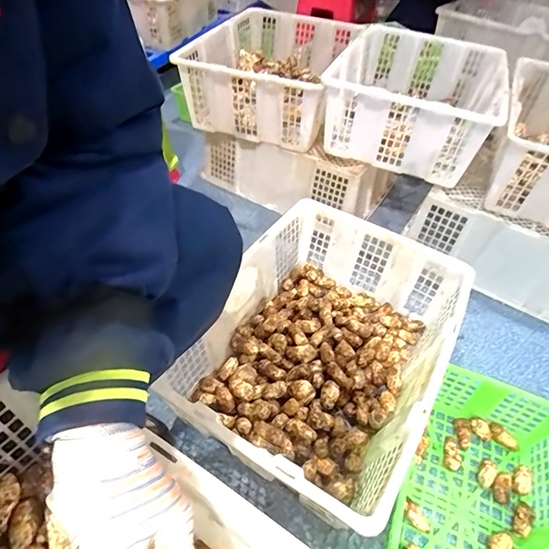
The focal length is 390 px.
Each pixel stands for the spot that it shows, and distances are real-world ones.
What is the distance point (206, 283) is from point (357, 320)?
1.564 feet

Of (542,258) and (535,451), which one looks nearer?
(535,451)

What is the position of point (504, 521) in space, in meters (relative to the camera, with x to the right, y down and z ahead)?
(0.320, 0.343, 0.546)

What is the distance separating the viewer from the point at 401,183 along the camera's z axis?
3.601 feet

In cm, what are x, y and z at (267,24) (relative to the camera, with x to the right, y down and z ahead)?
(-2.0, -68.7, 107.8)

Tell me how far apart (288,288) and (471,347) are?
372mm

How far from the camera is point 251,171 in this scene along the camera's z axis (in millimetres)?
997

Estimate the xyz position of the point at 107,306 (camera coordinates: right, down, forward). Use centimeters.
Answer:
(-10.5, 2.0, 24.7)

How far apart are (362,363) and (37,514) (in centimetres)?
49.3

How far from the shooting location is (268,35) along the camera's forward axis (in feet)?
3.574

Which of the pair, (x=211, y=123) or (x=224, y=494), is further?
(x=211, y=123)

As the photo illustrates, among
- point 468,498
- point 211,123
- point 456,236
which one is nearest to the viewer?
point 468,498

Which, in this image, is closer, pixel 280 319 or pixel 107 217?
pixel 107 217

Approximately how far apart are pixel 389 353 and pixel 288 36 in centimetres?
89.1

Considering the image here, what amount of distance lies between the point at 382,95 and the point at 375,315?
41.9cm

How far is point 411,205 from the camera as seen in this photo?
3.426 feet

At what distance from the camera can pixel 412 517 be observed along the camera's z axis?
54.0cm

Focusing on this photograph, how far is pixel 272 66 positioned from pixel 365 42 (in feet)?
0.771

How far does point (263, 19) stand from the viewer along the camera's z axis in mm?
1075

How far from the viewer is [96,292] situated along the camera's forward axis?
0.246 metres

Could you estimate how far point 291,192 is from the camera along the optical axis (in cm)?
95.5

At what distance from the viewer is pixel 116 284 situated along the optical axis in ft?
0.827

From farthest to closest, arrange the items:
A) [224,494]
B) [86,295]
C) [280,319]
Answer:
[280,319], [224,494], [86,295]
